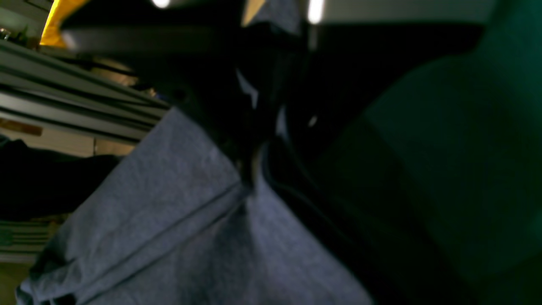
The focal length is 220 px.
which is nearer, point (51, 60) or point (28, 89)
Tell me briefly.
That would be point (28, 89).
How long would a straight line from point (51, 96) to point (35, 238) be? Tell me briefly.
I'd say 83.8 centimeters.
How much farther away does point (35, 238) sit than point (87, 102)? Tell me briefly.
48.3 centimeters.
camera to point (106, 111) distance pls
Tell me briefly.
The camera is 28.2 centimeters from point (106, 111).
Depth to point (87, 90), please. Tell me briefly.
Point (87, 90) sits about 27.2 centimeters away.
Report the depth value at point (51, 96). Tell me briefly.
Roughly 23.7 centimeters from the viewpoint.
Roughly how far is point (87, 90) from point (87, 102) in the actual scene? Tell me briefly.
They're about 1.8 centimeters apart.
